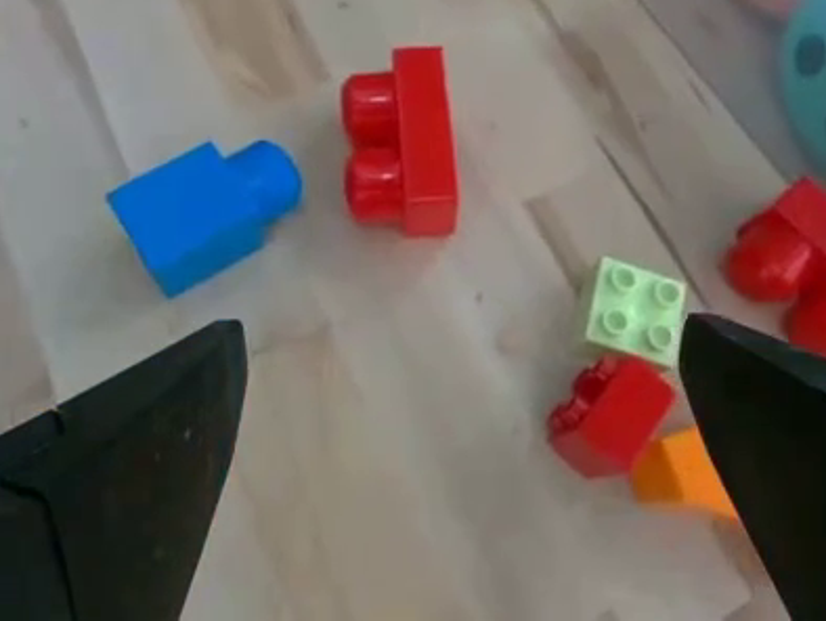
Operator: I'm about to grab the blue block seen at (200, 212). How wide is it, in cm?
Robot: 4.0 centimeters
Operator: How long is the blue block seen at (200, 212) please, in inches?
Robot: 2.3 inches
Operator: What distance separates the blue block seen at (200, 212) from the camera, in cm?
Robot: 21.6 centimeters
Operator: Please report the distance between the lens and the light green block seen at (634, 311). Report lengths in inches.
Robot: 9.2 inches
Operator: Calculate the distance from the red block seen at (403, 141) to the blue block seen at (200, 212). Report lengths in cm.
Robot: 7.1 centimeters
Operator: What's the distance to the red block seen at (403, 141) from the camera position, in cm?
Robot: 23.5 centimeters
